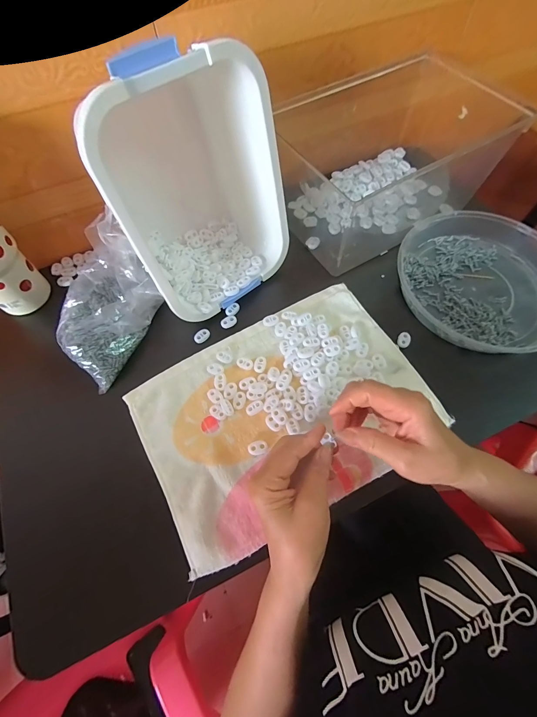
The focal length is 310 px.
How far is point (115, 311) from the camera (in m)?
0.34
